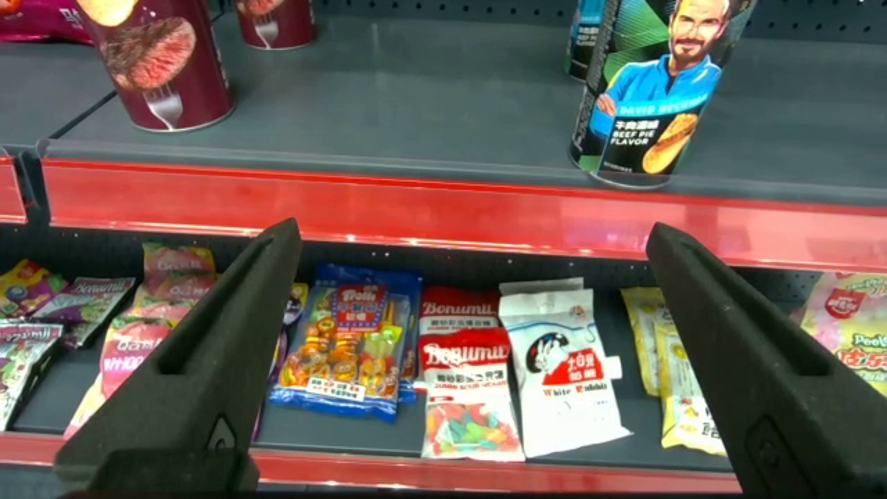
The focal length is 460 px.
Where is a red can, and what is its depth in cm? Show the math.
Position in the image: (153, 33)
Edge pixels: (110, 72), (214, 42)
Size in the image = sqrt((214 - 110)^2 + (72 - 42)^2) = 108 px
True size ≈ 6.3 cm
Distance from the camera = focal length * true size / size in the image = 460 * 6.3 / 108 = 26.8 cm
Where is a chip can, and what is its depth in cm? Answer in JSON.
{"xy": [667, 40], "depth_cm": 20.9}
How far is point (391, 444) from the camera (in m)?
0.554
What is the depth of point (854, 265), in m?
0.263
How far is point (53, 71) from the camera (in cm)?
35.4
